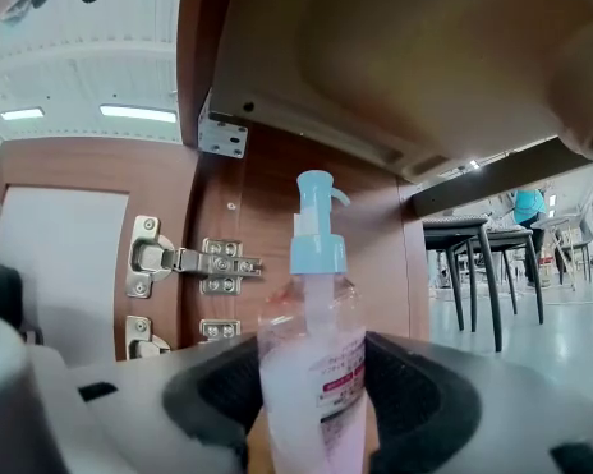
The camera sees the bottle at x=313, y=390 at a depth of 66 mm.
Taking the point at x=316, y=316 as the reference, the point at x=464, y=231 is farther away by 364 mm.
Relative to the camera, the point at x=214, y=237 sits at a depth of 177 mm.
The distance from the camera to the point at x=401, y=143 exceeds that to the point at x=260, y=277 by 55 mm.
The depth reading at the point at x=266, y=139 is 221 mm.
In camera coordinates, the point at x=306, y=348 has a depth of 68 mm.
